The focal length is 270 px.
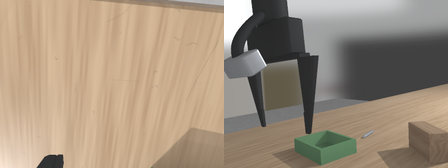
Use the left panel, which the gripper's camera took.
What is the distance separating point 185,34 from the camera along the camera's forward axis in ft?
0.576

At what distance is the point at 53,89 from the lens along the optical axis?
191 millimetres

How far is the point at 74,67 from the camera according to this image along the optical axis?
18.4 cm

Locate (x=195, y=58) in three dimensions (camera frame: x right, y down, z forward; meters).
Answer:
(0.055, -0.016, 0.182)

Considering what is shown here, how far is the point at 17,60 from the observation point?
18.3cm

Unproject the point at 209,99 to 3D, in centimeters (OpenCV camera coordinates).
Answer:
(6.9, 1.1, 19.3)

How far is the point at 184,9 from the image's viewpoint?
0.170 m

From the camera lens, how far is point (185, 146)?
0.210m

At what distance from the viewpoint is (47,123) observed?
20.2 centimetres

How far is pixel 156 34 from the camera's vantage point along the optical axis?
0.176m

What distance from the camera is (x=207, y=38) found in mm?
177
